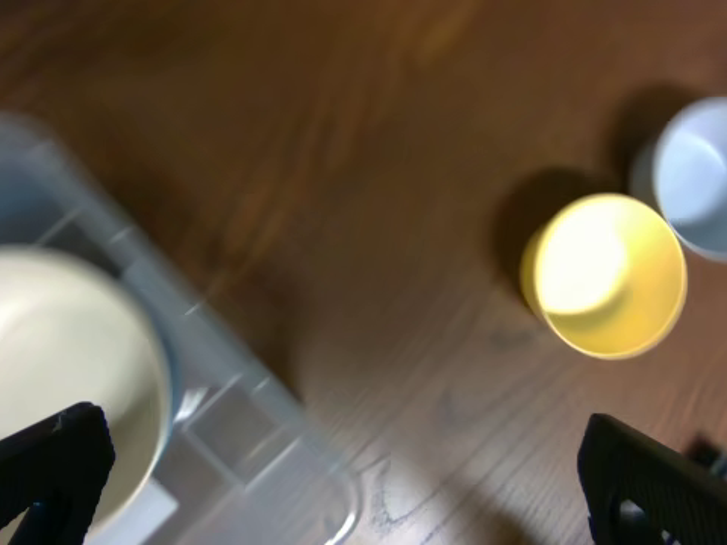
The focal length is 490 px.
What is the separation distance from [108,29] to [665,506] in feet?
1.403

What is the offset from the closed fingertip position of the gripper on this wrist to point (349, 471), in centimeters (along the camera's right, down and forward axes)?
(-0.6, 12.1, 28.7)

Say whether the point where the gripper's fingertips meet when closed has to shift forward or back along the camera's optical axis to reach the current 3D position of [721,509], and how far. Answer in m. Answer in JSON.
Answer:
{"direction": "back", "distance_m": 0.031}

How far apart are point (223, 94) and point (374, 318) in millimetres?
208

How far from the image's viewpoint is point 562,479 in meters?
0.410

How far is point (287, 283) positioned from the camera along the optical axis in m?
0.376

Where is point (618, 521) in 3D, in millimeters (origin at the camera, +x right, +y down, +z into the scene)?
(43, 42, 85)

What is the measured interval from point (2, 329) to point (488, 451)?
1.198 ft

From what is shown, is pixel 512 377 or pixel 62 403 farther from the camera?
pixel 512 377

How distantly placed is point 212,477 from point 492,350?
9.40 inches

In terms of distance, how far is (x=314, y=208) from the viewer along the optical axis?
37.9cm

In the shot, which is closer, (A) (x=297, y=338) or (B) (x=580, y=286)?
(A) (x=297, y=338)

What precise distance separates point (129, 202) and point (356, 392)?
226 millimetres

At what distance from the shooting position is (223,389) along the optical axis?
368mm

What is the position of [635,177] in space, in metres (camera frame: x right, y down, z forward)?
(0.223, -0.078, 0.413)

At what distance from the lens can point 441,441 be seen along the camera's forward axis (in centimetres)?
39.4

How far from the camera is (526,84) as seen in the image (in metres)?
0.406

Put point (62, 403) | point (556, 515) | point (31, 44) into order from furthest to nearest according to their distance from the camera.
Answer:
point (556, 515) > point (31, 44) > point (62, 403)

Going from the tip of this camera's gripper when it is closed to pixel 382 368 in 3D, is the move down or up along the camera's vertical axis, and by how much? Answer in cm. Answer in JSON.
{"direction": "down", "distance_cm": 4.1}

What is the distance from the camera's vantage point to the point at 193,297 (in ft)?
1.198

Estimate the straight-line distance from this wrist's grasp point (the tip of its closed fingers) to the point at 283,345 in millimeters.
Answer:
287

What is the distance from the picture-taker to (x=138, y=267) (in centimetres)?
35.9

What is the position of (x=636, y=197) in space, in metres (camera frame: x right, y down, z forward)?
(0.223, -0.061, 0.411)

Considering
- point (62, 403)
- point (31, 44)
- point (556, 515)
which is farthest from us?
point (556, 515)

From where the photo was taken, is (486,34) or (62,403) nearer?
(62,403)

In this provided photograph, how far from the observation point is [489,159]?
0.400m

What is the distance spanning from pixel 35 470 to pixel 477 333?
0.356 meters
